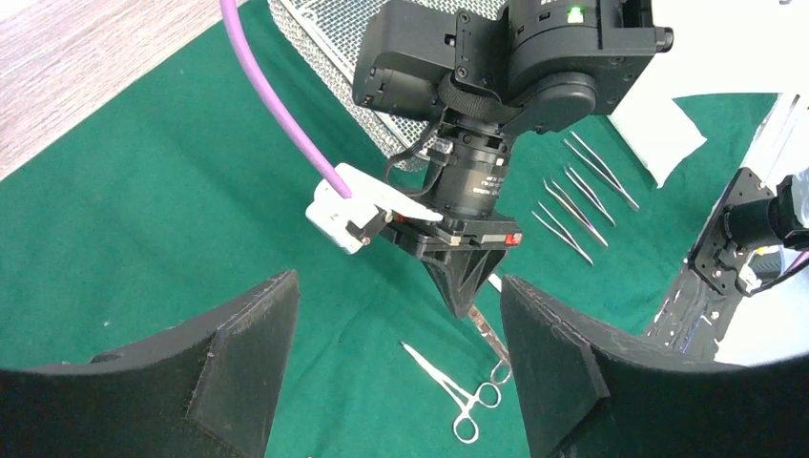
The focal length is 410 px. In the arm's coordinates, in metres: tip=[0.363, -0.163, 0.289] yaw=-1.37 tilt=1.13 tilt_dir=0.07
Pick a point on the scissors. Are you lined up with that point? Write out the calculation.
Scissors: at (473, 398)
Going straight down, the gripper lands at: (328, 312)
Offset right in the picture: about 0.152 m
Offset up in the picture: about -0.086 m
Picture right, in the arm's axes = (cos(yaw), sin(yaw)) = (cos(-1.37), sin(-1.37)) = (0.199, -0.980)
Picture up, in the arm's axes = (-sin(yaw), cos(yaw)) = (0.980, 0.199)
Move = offset right * picture right + offset up * picture up = 0.152 * (0.199, -0.980) + (-0.086) * (0.980, 0.199) = (-0.054, -0.166) m
New position = tip + move = (0.363, -0.163) + (-0.054, -0.166) = (0.309, -0.329) m
Distance to move = sqrt((-0.054)^2 + (-0.166)^2) = 0.175 m
Lined up (within 0.02 m)? 0.175 >= 0.02, so no
